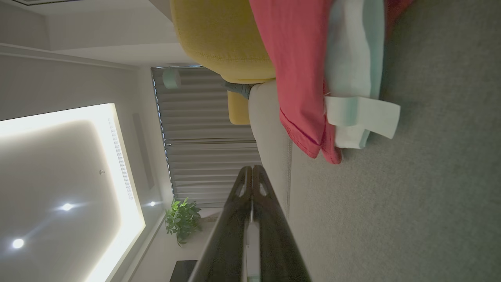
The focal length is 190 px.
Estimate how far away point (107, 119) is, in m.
2.772
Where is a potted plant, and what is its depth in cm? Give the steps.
Location: (181, 216)
Edges: (167, 232), (196, 206)
Span in pixels = sqrt((196 - 167)^2 + (232 - 206)^2) = 39 px
Physical span: about 73.2 cm
Depth = focal length * physical span / span in pixels = 190 * 73.2 / 39 = 356.6 cm
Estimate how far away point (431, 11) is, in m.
0.109
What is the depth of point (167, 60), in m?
2.732
